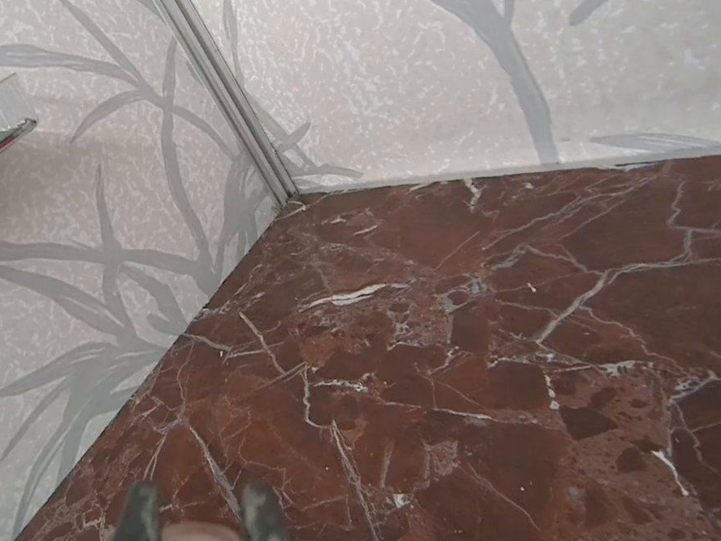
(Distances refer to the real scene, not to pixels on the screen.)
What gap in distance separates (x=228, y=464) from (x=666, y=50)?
0.512 m

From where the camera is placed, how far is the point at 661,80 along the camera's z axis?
1.881 ft

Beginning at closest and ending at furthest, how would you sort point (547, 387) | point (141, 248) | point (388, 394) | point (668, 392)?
point (668, 392) < point (547, 387) < point (388, 394) < point (141, 248)

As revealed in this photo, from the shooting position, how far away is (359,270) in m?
0.644

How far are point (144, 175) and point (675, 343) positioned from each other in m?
0.583

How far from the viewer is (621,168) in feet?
1.945

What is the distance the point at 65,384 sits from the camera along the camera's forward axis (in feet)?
2.110

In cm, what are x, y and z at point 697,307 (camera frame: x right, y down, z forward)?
(21.2, 1.7, 46.0)

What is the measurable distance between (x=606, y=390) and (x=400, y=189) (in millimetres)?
357

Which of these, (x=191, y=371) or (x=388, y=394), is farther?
(x=191, y=371)

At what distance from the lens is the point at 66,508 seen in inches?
21.62

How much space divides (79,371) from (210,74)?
0.440 metres

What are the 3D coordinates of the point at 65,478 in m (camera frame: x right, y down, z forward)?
(-0.330, 0.224, 0.583)

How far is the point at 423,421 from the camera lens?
0.471m

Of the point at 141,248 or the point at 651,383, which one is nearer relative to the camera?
the point at 651,383

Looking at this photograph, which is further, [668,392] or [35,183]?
[35,183]

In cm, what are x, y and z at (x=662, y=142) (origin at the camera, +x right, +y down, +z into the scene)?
(26.6, -11.7, 61.0)

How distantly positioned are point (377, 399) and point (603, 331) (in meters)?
0.170

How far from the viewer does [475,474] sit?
426 millimetres

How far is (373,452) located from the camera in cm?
46.5

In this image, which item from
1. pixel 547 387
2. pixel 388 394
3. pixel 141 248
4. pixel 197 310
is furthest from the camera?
pixel 197 310

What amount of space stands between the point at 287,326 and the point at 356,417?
6.28 inches

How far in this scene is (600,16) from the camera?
0.556 m
